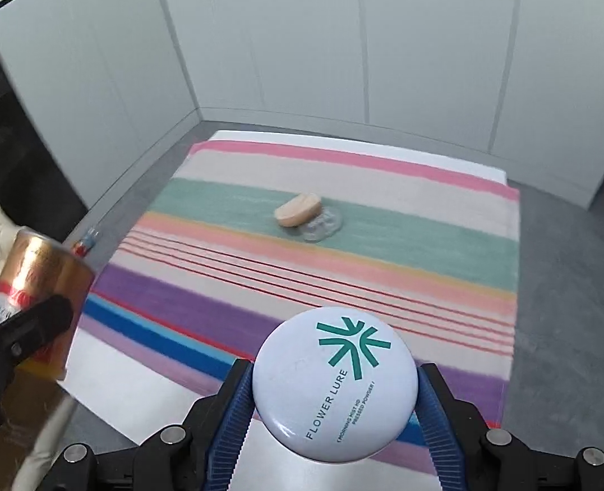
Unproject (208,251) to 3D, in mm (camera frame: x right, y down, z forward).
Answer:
(-128, 7, 462)

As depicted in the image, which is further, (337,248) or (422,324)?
(337,248)

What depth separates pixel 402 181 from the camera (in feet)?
1.614

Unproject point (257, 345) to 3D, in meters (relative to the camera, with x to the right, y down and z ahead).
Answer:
(-0.050, 0.107, 0.363)

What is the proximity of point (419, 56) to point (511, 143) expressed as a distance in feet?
1.407

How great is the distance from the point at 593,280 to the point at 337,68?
112.7cm

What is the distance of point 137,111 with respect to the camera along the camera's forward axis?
1.322m

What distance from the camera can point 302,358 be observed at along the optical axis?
10.9 centimetres

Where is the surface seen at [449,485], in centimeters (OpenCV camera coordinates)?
(3.5, 5.7, 6.3)

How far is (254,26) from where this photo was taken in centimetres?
113.2

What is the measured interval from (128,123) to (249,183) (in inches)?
43.60

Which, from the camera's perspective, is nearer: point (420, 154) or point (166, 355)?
point (166, 355)

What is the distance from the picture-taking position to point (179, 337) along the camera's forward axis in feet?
1.258

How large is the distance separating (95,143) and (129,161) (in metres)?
0.209

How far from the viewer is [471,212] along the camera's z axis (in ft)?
1.428

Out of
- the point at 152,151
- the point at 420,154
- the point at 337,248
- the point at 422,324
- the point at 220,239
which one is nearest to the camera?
the point at 422,324

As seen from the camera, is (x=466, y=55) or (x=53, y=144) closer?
(x=466, y=55)

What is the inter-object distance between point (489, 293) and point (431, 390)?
31.9cm

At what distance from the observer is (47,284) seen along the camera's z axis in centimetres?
13.0

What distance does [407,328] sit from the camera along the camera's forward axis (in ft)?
1.140

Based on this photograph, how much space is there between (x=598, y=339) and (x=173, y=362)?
3.396 feet

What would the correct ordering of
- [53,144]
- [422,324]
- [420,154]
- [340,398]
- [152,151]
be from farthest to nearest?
[152,151], [53,144], [420,154], [422,324], [340,398]

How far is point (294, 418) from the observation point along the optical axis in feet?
0.317
